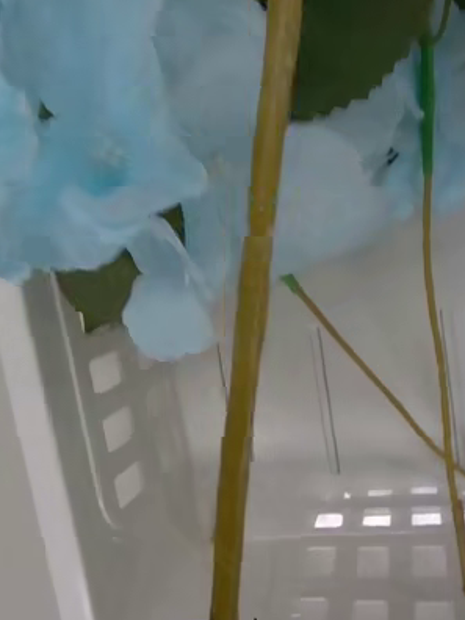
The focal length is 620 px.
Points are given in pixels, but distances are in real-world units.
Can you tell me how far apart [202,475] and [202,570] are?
0.047 m

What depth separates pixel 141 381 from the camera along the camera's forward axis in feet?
0.918

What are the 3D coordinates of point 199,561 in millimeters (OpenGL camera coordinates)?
(-17, -126, -302)

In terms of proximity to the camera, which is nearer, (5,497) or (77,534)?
(77,534)

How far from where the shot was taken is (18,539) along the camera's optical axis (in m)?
0.367

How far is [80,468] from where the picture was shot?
0.758 feet

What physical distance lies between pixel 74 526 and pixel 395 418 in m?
0.153

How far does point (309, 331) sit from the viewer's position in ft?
0.961

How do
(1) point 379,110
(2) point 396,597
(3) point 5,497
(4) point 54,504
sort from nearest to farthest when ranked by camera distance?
1. (1) point 379,110
2. (4) point 54,504
3. (2) point 396,597
4. (3) point 5,497

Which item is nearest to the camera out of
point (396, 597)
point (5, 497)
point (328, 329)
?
point (396, 597)

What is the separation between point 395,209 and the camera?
8.84 inches

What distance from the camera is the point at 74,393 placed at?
9.17 inches

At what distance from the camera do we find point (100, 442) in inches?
9.65

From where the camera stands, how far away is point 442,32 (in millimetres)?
214

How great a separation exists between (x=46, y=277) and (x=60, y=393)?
4.3 cm

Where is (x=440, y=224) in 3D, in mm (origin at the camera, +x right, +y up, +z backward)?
(91, 37, -271)

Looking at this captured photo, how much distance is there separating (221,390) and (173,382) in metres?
0.025

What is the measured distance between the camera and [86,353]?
0.800 feet

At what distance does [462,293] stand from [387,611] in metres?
0.139

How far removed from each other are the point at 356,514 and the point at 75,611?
14.0 cm

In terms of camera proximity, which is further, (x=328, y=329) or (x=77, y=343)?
(x=328, y=329)

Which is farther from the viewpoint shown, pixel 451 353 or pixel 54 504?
pixel 451 353

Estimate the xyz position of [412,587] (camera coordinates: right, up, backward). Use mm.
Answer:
(77, -119, -257)
